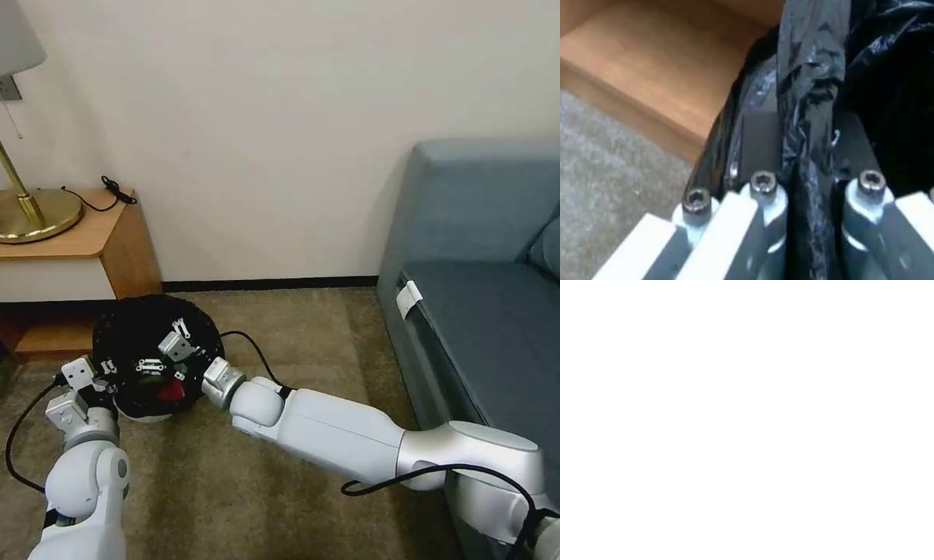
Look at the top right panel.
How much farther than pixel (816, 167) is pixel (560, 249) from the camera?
33.8 cm
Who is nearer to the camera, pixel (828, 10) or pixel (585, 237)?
pixel (828, 10)
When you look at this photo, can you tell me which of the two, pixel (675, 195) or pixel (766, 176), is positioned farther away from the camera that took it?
pixel (675, 195)
